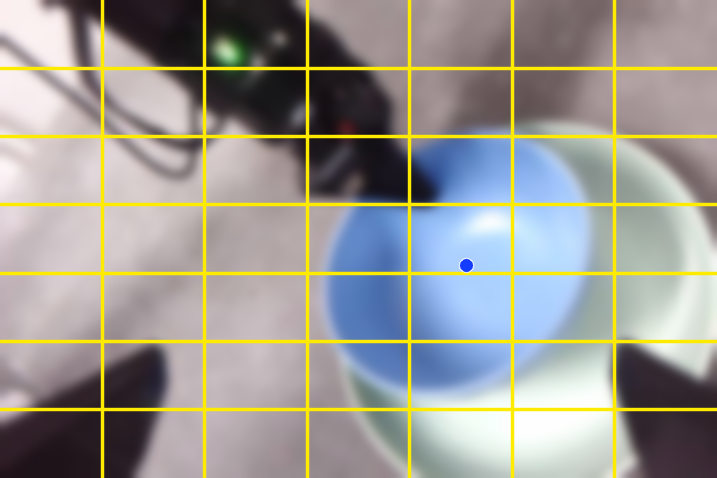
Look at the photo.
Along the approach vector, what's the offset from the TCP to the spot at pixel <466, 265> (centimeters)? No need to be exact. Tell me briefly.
20cm ahead.
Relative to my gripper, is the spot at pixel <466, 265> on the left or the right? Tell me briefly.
Right, I think.
